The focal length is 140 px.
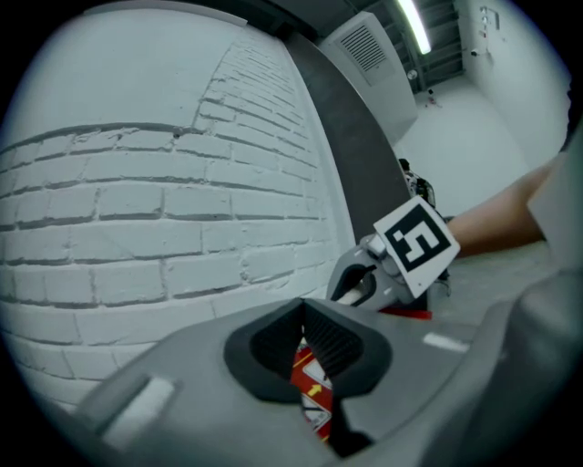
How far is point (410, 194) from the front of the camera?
0.299 meters

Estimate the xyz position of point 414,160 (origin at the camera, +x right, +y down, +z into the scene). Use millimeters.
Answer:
(2057, -1222, 1771)

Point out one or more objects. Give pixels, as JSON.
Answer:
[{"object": "red label", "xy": [311, 394]}]

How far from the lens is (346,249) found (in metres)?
0.422

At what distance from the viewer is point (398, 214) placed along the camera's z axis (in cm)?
12.8

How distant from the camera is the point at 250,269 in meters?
0.241

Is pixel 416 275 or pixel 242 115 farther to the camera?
pixel 242 115

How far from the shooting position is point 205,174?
21.8 centimetres

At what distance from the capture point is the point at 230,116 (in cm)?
26.9

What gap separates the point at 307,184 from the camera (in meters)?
0.396

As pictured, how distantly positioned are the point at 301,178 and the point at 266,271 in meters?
0.278

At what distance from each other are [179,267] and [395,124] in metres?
3.120

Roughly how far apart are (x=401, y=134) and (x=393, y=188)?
277.0cm

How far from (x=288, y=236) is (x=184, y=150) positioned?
0.279 m

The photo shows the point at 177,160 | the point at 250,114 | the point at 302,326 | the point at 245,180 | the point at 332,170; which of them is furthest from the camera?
the point at 332,170

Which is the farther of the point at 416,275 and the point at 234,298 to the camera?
the point at 234,298

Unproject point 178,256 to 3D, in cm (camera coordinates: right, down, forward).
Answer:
(-17.7, 3.8, 17.1)

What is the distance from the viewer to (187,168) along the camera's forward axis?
0.646ft
